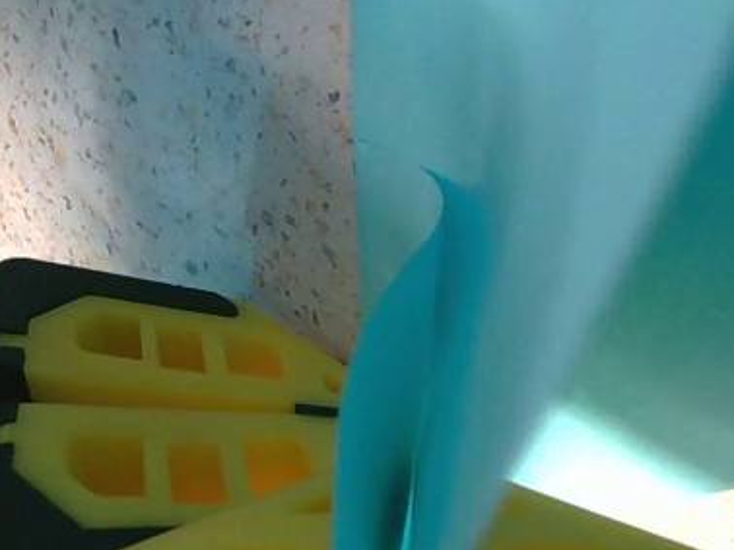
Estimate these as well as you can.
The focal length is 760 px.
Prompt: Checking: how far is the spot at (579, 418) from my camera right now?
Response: 4.2 inches

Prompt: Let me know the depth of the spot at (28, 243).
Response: 8.2 inches

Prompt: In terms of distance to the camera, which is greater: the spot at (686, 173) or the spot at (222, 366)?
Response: the spot at (222, 366)

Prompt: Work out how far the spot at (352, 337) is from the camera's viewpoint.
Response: 5.3 inches

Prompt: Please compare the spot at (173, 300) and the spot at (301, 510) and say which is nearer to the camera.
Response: the spot at (301, 510)

